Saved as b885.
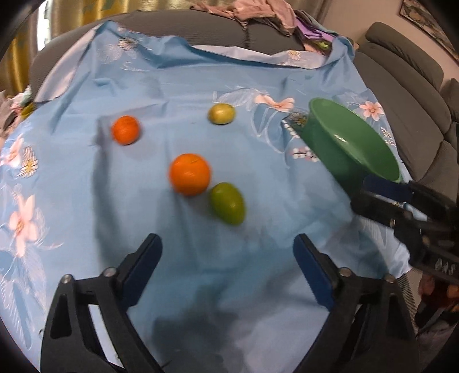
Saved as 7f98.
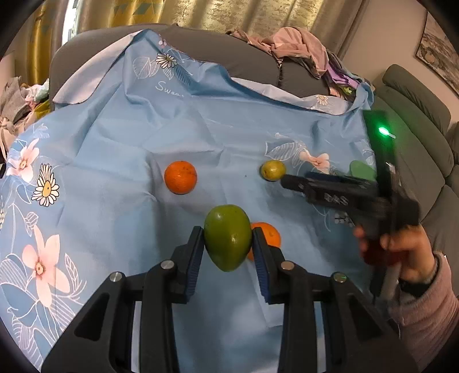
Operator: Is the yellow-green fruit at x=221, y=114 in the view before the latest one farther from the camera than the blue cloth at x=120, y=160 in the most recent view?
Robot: yes
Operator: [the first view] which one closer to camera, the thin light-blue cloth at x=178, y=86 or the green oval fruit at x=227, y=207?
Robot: green oval fruit
